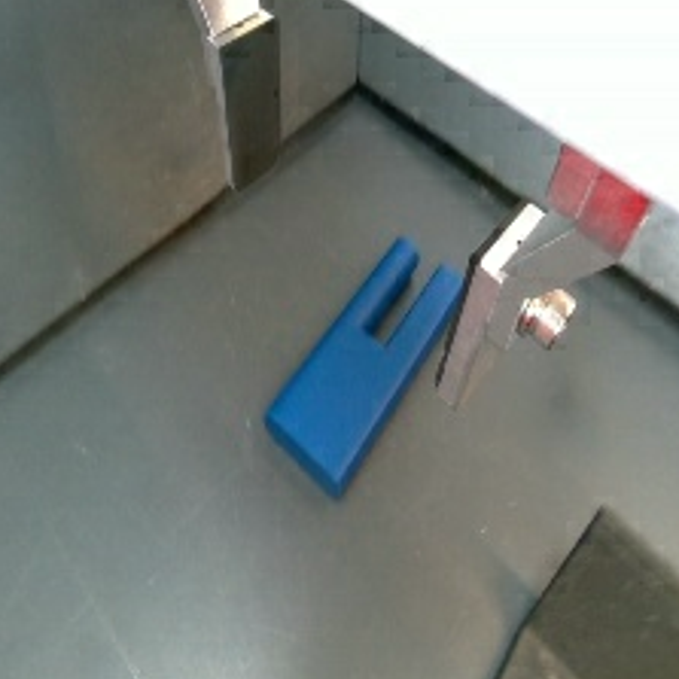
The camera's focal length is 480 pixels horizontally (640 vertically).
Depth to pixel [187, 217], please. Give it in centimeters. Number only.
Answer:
24.5
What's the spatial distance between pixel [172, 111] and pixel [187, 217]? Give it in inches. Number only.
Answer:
1.6
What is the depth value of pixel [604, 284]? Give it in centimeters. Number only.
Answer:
25.5
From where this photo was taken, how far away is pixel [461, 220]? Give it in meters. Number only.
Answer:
0.269
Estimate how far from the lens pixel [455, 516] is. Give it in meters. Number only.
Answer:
0.191
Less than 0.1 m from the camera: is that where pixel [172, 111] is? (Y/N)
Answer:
N
